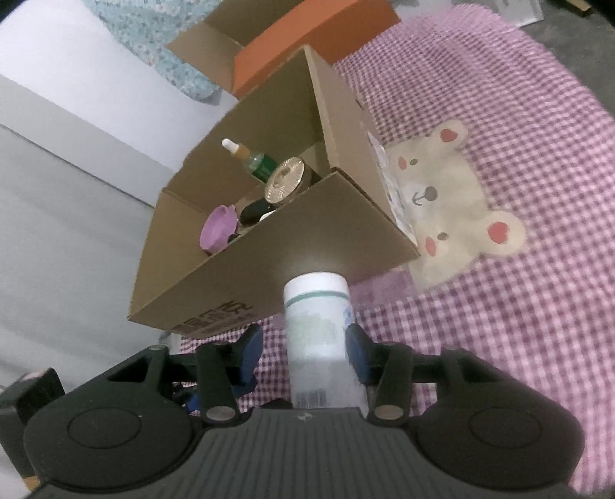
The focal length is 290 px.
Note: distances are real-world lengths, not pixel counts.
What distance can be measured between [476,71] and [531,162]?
5.17 inches

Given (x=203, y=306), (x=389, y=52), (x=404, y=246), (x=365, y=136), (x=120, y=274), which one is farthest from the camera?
(x=120, y=274)

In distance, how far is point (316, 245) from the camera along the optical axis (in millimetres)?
175

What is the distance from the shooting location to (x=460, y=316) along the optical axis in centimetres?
16.4

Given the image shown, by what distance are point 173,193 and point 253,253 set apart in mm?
295

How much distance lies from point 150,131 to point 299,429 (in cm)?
120.4

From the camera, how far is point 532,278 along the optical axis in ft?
0.45

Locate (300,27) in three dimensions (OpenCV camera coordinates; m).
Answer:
(-0.016, -0.513, 0.472)

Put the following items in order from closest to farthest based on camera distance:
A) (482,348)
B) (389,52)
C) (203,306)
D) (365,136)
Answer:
(482,348), (365,136), (203,306), (389,52)

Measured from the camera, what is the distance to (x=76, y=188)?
0.88 metres

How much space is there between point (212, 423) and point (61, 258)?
1.19 metres

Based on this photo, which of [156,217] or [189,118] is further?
[189,118]

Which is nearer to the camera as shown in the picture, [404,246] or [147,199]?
[404,246]

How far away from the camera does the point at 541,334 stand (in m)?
0.12

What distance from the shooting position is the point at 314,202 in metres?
0.14

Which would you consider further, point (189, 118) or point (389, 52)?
point (189, 118)

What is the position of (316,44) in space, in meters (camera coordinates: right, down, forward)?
(0.019, -0.455, 0.474)

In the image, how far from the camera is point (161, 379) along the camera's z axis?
0.229 feet

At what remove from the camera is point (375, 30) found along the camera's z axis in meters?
0.44

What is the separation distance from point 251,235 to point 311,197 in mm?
43

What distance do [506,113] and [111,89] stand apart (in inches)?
50.29

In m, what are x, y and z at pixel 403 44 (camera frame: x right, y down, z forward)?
(0.133, -0.300, 0.295)

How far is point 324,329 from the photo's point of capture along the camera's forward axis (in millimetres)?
160
